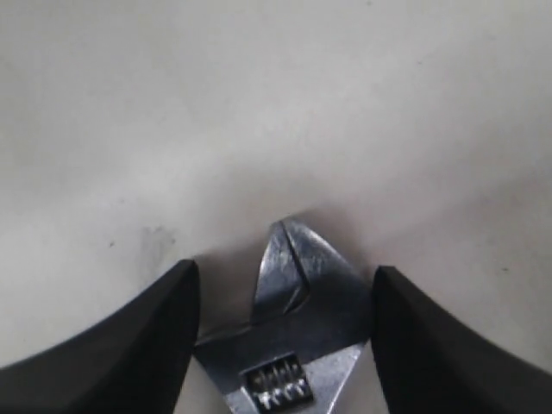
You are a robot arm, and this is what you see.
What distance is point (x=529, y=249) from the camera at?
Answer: 12 cm
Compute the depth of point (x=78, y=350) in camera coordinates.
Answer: 7 cm
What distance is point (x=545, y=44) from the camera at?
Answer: 12 cm
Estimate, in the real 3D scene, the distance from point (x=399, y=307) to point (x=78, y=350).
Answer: 7 cm
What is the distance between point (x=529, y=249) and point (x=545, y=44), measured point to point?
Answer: 6 cm
